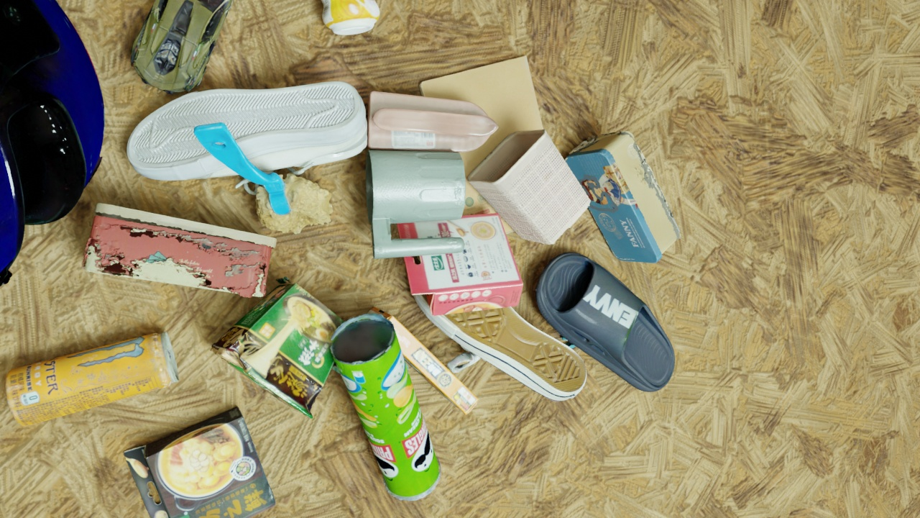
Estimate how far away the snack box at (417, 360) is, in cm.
78.0
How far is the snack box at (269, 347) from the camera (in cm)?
71.0
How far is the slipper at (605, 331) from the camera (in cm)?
86.7
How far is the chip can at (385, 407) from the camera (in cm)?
73.0
